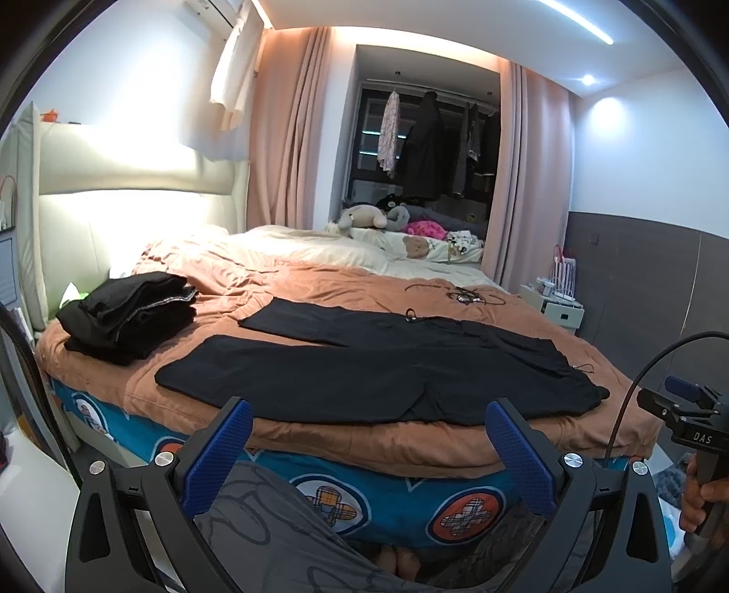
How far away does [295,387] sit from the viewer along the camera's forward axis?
1.365 ft

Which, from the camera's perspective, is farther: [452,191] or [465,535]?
[452,191]

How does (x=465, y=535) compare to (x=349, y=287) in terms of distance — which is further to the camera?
(x=349, y=287)

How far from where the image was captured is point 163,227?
1.00 meters

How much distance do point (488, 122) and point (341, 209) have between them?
154.6cm

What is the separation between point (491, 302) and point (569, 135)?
1.78 m

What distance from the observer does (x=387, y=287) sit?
1072 millimetres

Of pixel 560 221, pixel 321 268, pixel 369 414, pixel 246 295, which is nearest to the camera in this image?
pixel 369 414

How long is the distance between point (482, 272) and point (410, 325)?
134.2 cm

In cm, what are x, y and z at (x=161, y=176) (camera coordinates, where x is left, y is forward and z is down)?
(92.3, 90.7, -63.4)

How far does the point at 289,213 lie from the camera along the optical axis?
1.78m

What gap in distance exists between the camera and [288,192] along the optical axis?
67.77 inches

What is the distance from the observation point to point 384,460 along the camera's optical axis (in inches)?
14.09

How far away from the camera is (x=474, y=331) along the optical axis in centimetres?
74.9

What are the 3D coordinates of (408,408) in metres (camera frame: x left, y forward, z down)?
(-0.063, 0.388, 0.133)

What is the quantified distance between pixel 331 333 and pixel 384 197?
6.912 feet

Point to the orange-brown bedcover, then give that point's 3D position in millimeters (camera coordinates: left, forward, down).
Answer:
[319, 429], at (61, 353, 152)

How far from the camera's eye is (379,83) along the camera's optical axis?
1.95 metres
